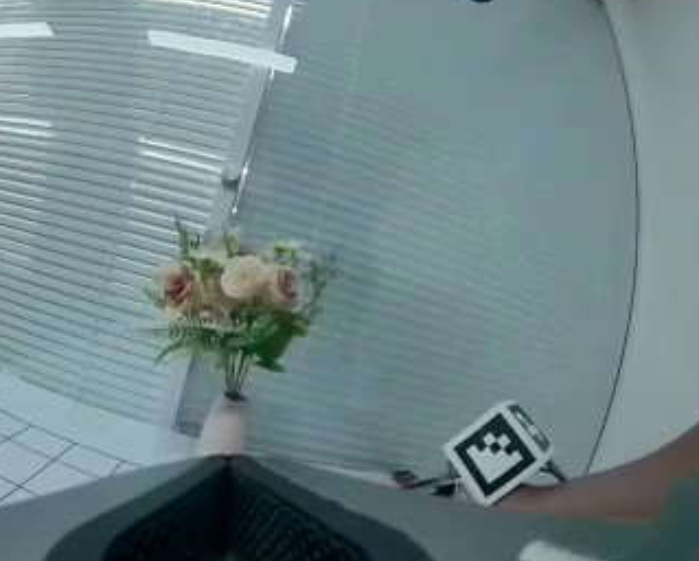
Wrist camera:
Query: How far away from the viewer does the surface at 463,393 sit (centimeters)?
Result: 67.8 centimeters.
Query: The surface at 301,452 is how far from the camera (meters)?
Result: Estimated at 0.562 meters.
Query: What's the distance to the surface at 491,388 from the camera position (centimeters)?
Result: It's 70.4 centimeters away.
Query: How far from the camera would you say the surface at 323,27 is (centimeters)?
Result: Its depth is about 60.2 centimeters.
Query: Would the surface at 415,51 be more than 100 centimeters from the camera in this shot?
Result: Nope
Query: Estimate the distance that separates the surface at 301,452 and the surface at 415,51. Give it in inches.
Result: roughly 33.3 inches
